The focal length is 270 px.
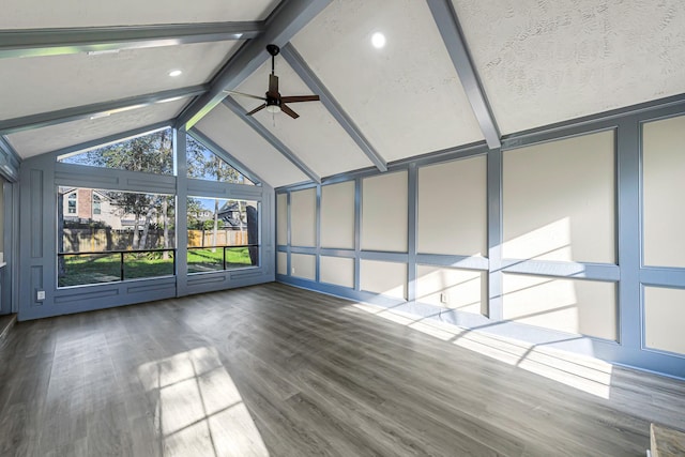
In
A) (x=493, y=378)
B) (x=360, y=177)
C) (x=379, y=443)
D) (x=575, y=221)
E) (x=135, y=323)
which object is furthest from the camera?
(x=360, y=177)

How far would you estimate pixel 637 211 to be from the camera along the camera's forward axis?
268cm

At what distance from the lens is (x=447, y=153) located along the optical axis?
159 inches

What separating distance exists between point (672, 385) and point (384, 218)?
367 cm

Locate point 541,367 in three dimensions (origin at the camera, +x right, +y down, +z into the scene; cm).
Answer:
(201, 141, 273)

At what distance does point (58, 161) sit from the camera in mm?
4402

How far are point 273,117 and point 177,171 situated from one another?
2.58 metres

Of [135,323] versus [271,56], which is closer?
[271,56]

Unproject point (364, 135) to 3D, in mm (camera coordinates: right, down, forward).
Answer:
(355, -1506, 4375)

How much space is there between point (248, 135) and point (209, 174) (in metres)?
1.44

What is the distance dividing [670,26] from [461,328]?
3.56m

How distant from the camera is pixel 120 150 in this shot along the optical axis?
16.5 ft

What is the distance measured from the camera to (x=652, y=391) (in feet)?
7.61

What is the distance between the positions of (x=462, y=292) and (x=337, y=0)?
385 cm

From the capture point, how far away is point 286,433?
1.81m

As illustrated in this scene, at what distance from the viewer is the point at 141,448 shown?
1.67 m

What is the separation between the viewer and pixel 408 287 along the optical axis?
177 inches

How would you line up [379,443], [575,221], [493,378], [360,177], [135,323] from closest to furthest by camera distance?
[379,443] → [493,378] → [575,221] → [135,323] → [360,177]

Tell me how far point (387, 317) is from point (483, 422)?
2.45m

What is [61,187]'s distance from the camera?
4.45 metres

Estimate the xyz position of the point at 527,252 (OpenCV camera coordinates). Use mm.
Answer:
(2277, 290, 3336)

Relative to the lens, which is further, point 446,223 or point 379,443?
point 446,223

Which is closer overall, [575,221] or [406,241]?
[575,221]
